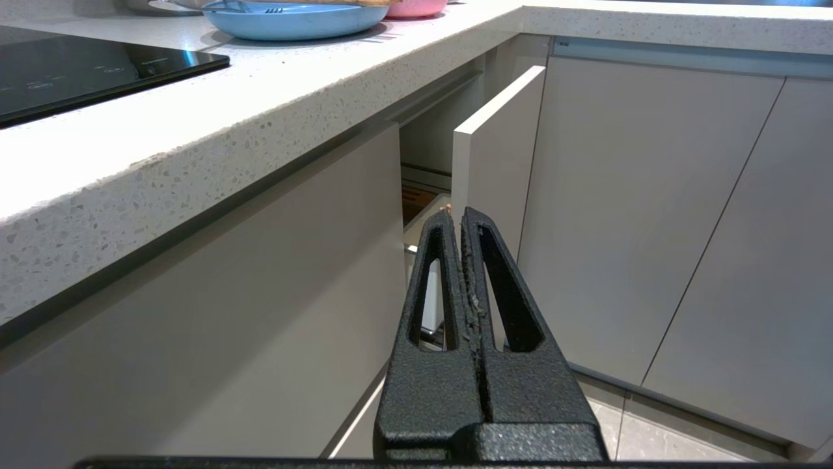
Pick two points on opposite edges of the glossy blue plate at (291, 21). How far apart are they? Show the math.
Actual size ≈ 16.1 cm
Opposite edges: (209, 20), (375, 24)
Size in pixels = sqrt((375 - 209)^2 + (24 - 20)^2) = 166 px
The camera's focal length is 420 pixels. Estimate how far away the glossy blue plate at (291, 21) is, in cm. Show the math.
Distance from the camera = focal length * actual size / size in pixels = 420 * 16.1 / 166 = 40.7 cm
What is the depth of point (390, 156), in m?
0.453
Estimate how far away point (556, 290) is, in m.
0.906
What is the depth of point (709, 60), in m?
0.582
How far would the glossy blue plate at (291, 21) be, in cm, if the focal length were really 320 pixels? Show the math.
Distance from the camera = focal length * actual size / size in pixels = 320 * 16.1 / 166 = 31.0 cm
